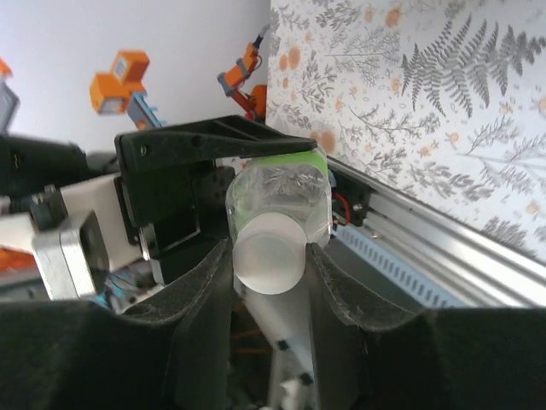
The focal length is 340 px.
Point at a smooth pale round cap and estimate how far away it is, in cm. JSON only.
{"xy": [270, 243], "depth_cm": 13.4}
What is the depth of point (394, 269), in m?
0.488
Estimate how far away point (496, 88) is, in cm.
32.8
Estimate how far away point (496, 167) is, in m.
0.340
